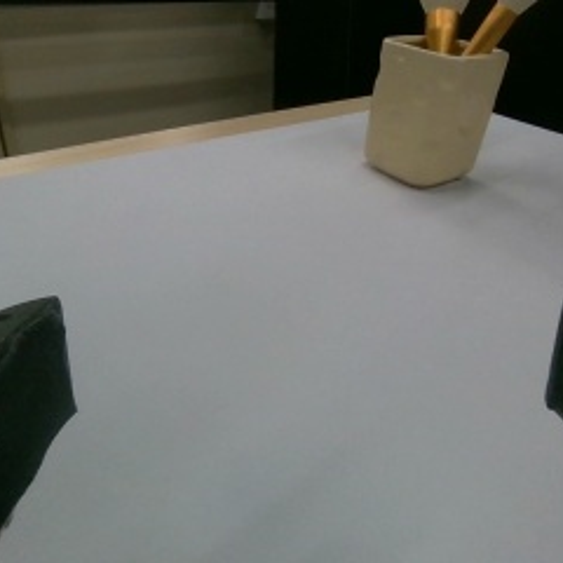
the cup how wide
9.7 cm
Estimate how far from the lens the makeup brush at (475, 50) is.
41.3 cm
